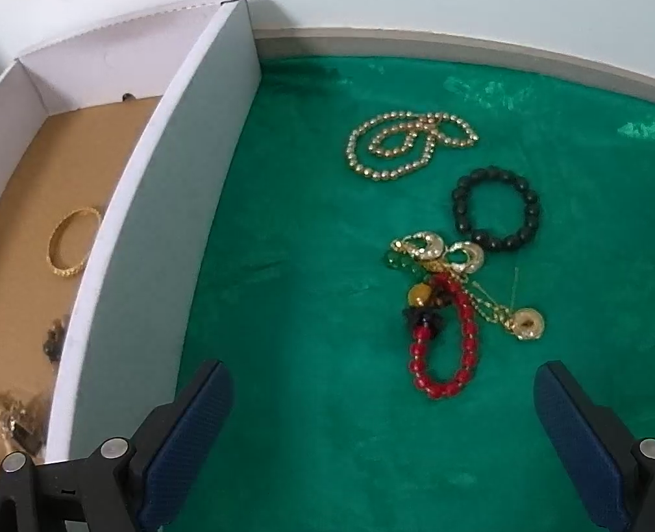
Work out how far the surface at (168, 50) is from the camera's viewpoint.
0.327 m

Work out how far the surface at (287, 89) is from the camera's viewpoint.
0.359 m

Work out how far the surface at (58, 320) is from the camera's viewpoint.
0.267 m

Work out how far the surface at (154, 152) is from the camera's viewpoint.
0.206 m

